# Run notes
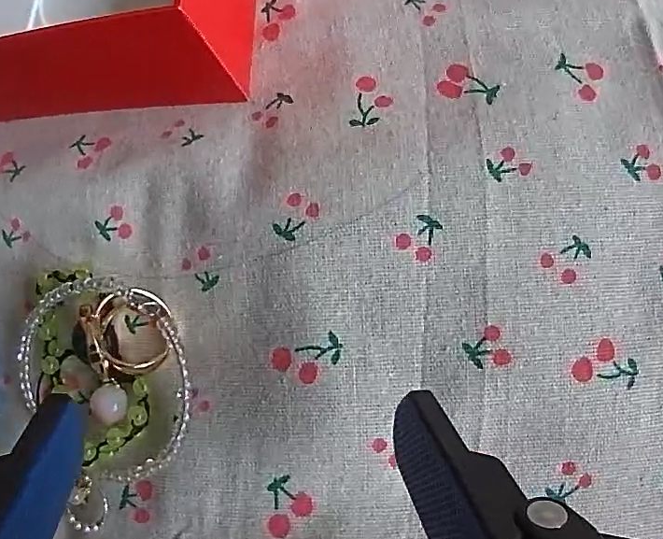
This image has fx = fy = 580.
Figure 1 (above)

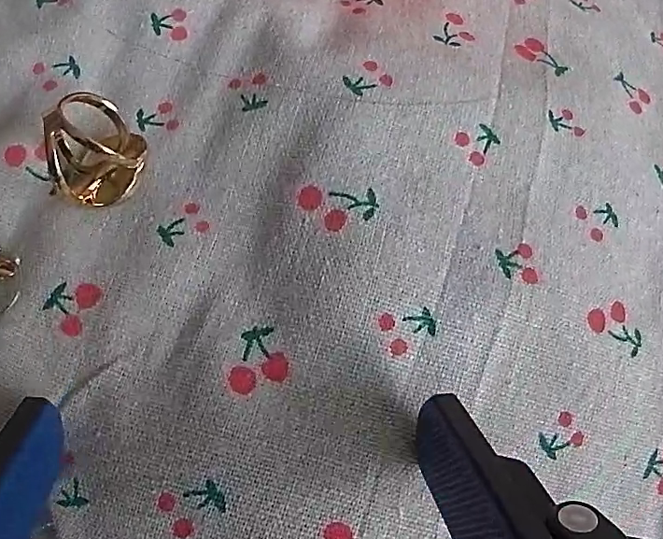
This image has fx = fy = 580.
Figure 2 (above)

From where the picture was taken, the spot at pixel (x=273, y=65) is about 14.7 cm away.
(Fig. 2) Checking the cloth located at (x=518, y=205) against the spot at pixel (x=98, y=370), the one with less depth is the spot at pixel (x=98, y=370).
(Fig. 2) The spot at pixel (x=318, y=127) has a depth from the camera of 14.2 cm.
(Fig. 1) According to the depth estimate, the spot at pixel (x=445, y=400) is 14.2 cm from the camera.
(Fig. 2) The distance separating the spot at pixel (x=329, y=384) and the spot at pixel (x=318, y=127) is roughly 6.3 cm.
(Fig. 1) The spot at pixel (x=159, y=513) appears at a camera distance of 14.9 cm.
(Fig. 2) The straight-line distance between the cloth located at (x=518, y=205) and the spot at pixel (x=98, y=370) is 10.9 cm.
